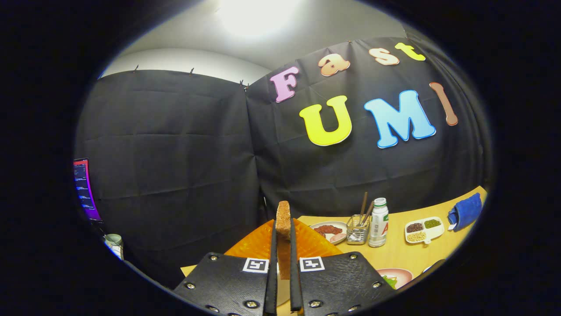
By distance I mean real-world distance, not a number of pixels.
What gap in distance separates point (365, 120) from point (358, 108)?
0.321 ft

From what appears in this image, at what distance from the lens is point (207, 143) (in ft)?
2.877

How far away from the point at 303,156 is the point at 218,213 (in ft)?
2.337

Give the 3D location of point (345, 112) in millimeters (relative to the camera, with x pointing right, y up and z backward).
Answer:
(357, 346, -746)

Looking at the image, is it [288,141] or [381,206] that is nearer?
[381,206]

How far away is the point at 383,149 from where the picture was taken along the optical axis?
61.6cm

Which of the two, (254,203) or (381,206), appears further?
(254,203)

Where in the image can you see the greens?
(388, 281)

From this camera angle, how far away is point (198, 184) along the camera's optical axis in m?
0.769

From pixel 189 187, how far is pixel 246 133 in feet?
2.298

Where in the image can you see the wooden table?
(403, 254)

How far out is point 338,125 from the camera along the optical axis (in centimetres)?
78.0

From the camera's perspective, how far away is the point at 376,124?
0.631 metres

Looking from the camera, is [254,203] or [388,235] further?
[254,203]

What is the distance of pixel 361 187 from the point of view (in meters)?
0.698

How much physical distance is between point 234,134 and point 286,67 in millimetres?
823

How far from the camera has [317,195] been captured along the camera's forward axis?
2.877 feet

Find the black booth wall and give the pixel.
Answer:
(175, 154)

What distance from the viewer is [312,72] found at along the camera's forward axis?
0.857m

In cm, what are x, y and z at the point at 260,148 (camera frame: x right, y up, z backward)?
(-20.2, 14.7, -119.3)
